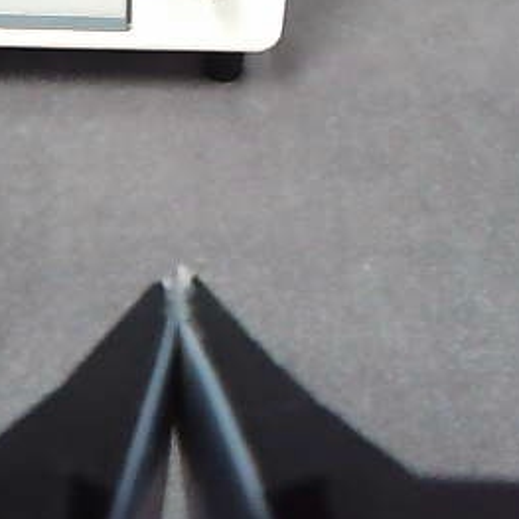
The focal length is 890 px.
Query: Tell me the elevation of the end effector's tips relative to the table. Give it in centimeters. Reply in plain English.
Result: The tool tip's height over the table is 11.3 centimetres.
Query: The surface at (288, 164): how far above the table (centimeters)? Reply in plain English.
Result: The surface at (288, 164) is 0.0 centimetres above the table.
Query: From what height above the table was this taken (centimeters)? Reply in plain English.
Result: The camera is 20.9 centimetres above the table.
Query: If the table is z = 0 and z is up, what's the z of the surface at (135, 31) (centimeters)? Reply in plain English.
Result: Measured up from the table, the surface at (135, 31) is at 3.3 centimetres.
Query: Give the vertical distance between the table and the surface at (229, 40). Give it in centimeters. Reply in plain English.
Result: The surface at (229, 40) is 3.1 centimetres above the table.
